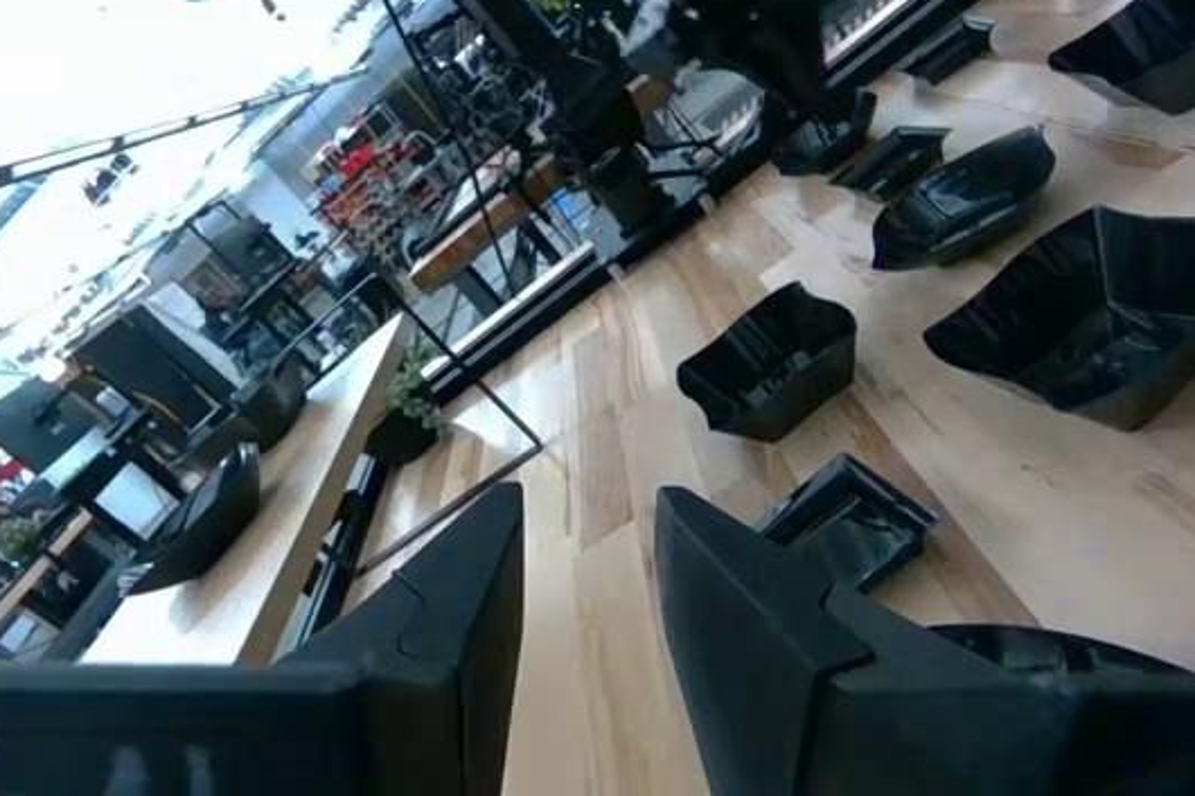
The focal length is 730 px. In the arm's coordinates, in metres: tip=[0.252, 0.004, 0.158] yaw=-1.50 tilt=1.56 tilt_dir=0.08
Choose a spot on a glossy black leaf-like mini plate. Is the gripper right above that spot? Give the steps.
Glossy black leaf-like mini plate: pixel (1112, 310)
Going straight down, the gripper lands: below the picture
Offset right in the picture ~ 0.168 m
Offset up in the picture ~ 0.204 m
Picture right, in the arm's axes = (cos(yaw), sin(yaw)) = (cos(-1.50), sin(-1.50)) = (0.071, -0.997)
Picture up, in the arm's axes = (-sin(yaw), cos(yaw)) = (0.997, 0.071)
Move = offset right * picture right + offset up * picture up = 0.168 * (0.071, -0.997) + 0.204 * (0.997, 0.071) = (0.215, -0.153) m
New position = tip + move = (0.252, 0.004) + (0.215, -0.153) = (0.467, -0.149) m
Length of the move = sqrt(0.215**2 + (-0.153)**2) = 0.264 m
Lined up (within 0.02 m)? 0.264 >= 0.02, so no
